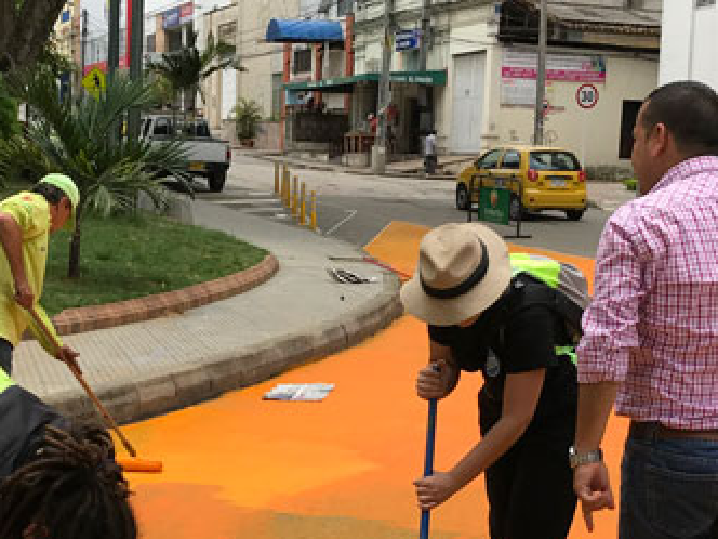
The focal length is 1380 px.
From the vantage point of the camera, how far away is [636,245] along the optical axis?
10.4 feet

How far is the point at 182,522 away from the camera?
5919 mm

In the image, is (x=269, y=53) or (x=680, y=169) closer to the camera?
(x=680, y=169)

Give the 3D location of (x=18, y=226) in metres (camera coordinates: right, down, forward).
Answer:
(-1.56, -0.20, 6.30)

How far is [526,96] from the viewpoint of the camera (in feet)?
146

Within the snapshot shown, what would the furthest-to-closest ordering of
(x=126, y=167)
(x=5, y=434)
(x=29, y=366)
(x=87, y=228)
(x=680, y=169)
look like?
(x=87, y=228), (x=126, y=167), (x=29, y=366), (x=680, y=169), (x=5, y=434)

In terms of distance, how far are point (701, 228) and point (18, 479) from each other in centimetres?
162

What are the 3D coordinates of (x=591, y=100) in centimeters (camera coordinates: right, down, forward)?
(755, -546, 4542)

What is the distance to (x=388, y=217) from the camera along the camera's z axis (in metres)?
26.1

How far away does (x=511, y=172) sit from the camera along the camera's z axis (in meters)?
27.2

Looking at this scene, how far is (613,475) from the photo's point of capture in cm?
672

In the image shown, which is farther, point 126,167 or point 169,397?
point 126,167

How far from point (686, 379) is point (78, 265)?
1052cm

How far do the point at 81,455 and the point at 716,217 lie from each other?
5.05 ft

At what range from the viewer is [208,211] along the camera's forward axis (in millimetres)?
24675

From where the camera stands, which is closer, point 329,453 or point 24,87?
point 329,453

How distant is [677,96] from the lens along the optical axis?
10.9 feet

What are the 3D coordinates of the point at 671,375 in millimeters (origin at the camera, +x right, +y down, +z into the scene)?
(717, 245, 3180)

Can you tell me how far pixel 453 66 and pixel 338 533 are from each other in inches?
1674

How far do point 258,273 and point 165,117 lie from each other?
20.0m

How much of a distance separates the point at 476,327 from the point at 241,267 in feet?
36.5

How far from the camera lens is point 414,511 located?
614 cm

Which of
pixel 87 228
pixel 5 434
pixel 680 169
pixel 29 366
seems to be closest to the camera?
pixel 5 434
